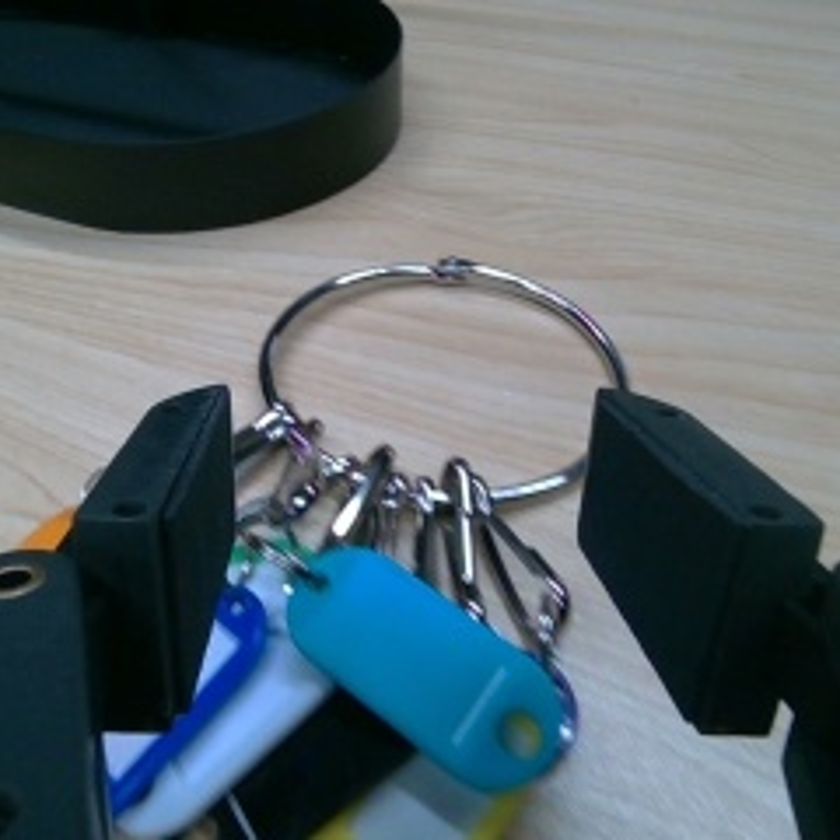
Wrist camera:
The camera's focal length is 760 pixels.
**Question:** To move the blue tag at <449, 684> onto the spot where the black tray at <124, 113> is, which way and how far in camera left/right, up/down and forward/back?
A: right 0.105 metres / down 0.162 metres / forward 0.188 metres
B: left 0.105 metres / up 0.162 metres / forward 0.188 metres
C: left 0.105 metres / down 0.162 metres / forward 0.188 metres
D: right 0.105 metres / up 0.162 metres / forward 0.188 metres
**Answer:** B

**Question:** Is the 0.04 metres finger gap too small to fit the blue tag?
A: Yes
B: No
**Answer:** B

